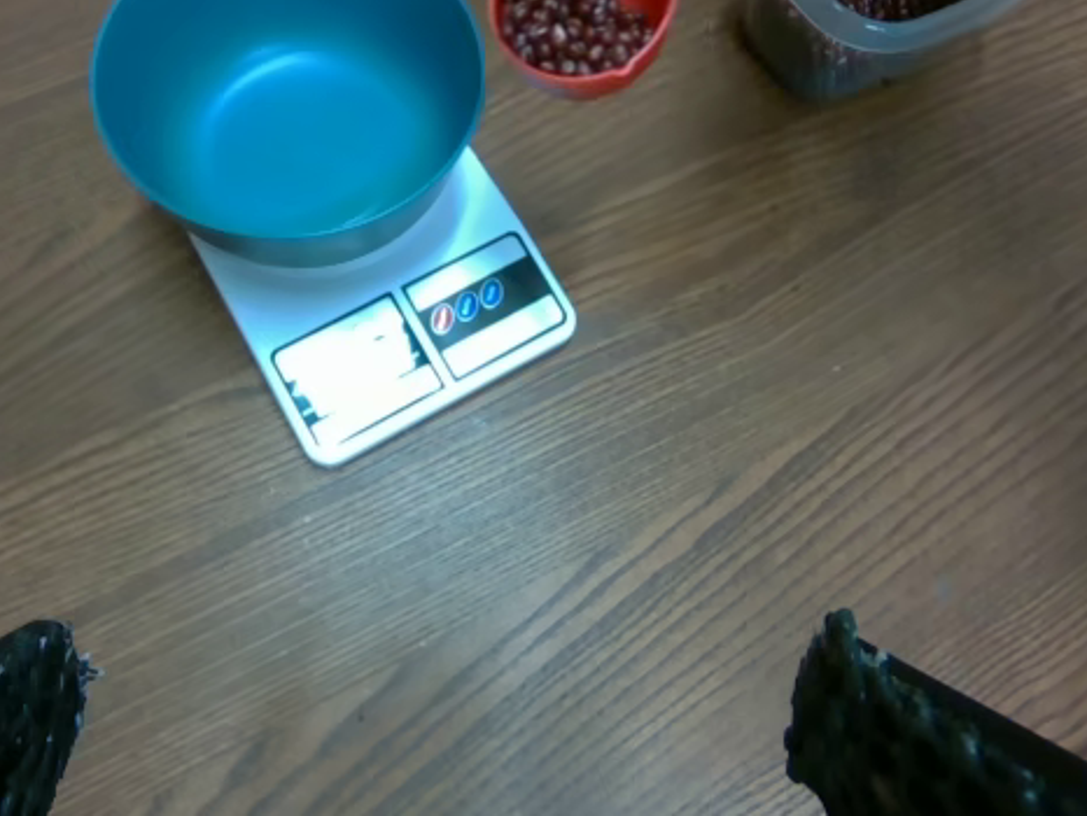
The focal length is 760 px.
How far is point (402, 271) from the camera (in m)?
0.38
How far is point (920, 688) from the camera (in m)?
0.08
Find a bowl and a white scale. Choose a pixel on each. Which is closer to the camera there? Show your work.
Bowl: at (616, 80), depth: about 26.5 cm
White scale: at (383, 334), depth: about 37.4 cm
Comparison: 26.5 < 37.4
Closer: bowl
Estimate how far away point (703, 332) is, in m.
0.41
